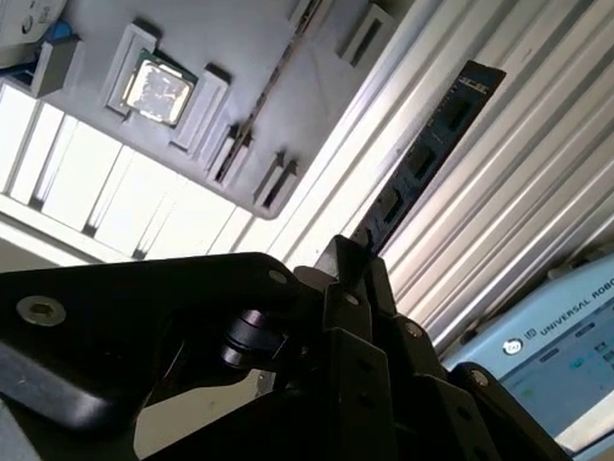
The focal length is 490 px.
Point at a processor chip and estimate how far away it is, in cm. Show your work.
Location: (159, 91)
Edge pixels: (146, 116), (170, 65)
Size in pixels = √((170 − 146)² + (116 − 65)²) = 56 px
Actual size ≈ 3.5 cm
Depth = focal length × actual size ÷ size in pixels = 490 × 3.5 ÷ 56 = 30.6 cm
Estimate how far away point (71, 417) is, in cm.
6.7
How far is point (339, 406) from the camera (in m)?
0.076
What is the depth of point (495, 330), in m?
0.392
